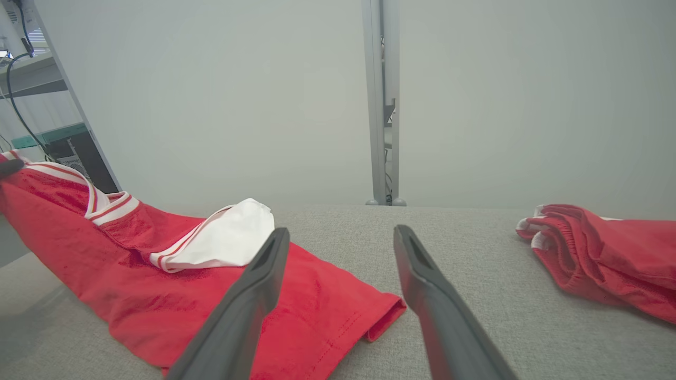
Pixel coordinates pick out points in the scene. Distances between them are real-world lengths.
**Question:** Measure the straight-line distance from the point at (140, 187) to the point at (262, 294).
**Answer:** The estimated distance from the point at (262, 294) to the point at (140, 187) is 112.3 cm.

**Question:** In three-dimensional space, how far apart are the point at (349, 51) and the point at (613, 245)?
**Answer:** The vector from the point at (349, 51) to the point at (613, 245) has a length of 57.8 cm.

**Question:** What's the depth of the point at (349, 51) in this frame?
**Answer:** From the viewpoint of this photo, the point at (349, 51) is 60.3 cm away.

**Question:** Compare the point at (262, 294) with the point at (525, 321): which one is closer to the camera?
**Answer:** Checking the point at (262, 294) against the point at (525, 321), the one with less depth is the point at (262, 294).

